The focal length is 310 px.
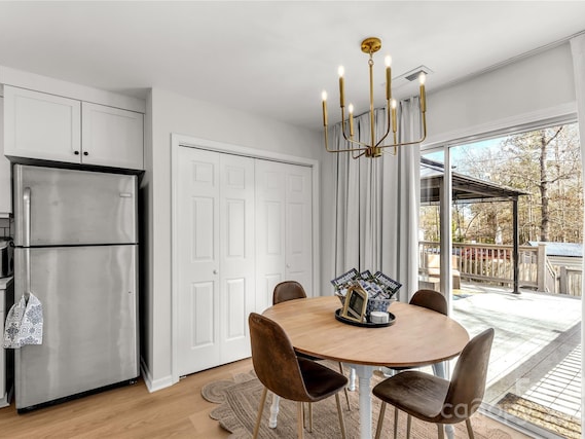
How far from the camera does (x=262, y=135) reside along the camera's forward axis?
3.36 m

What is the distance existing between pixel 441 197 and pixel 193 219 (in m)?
2.25

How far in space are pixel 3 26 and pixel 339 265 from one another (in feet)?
10.7

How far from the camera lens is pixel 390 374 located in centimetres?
287

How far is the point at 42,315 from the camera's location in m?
2.29

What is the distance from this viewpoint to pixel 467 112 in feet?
8.17

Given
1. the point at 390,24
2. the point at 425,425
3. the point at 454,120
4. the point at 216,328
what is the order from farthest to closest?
the point at 216,328 > the point at 454,120 > the point at 425,425 > the point at 390,24

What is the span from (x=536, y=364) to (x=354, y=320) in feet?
4.86

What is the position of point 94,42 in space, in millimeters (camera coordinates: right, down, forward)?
(-1279, -1141, 2016)

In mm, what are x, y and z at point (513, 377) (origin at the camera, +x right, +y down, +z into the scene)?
(1634, 1169, 2301)

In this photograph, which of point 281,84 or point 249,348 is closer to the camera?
point 281,84

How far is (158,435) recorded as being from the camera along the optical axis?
6.75 feet

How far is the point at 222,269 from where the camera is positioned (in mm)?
3097

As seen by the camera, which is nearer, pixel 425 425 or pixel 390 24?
pixel 390 24

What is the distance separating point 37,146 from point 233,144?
157 cm

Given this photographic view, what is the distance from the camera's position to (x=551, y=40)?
1955mm

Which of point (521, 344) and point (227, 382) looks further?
point (227, 382)

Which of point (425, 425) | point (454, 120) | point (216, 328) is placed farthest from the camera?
point (216, 328)

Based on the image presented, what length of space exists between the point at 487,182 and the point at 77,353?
3490 mm

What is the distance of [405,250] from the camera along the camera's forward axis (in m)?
2.82

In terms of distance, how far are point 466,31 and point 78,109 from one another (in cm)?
292

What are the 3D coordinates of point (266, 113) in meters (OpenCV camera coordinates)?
(-0.27, -1.11, 3.28)

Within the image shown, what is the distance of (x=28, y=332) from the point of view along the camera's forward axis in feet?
7.20
